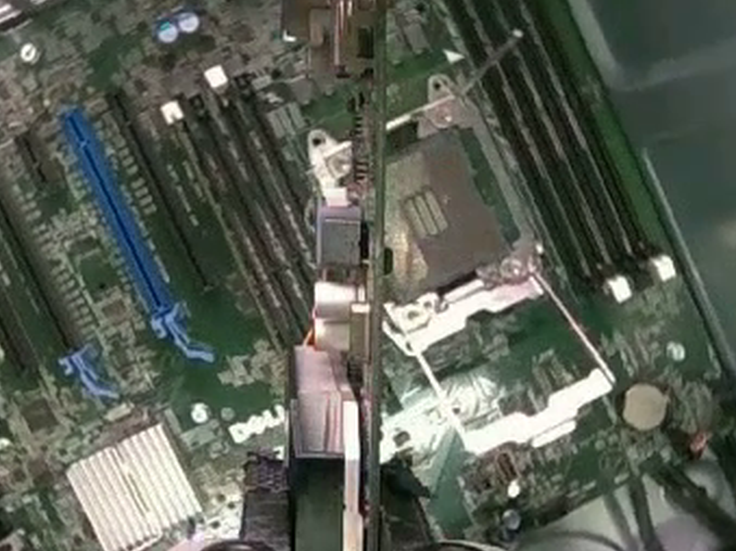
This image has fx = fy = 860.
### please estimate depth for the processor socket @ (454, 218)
0.361 m.

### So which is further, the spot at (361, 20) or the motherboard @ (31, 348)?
The motherboard @ (31, 348).

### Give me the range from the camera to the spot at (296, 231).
0.354 m.

